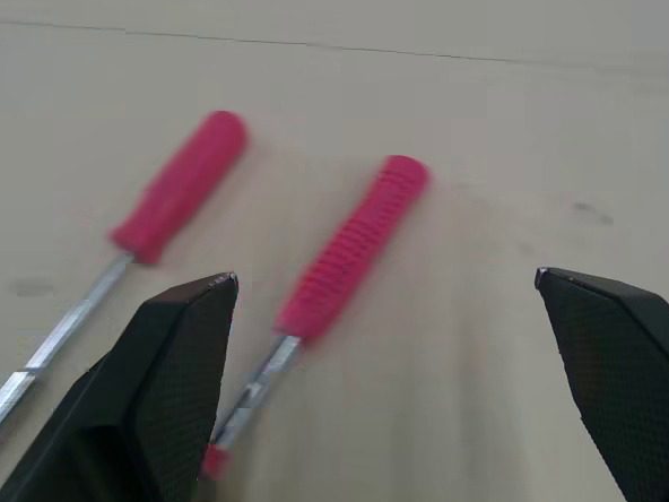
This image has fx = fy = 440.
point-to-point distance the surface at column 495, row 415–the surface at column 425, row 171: 10.8 centimetres
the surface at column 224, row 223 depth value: 18.5 centimetres
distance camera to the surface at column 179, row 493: 6.8 centimetres
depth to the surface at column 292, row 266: 17.4 centimetres
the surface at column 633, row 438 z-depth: 6.8 centimetres
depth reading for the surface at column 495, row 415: 14.2 centimetres
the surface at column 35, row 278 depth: 16.8 centimetres
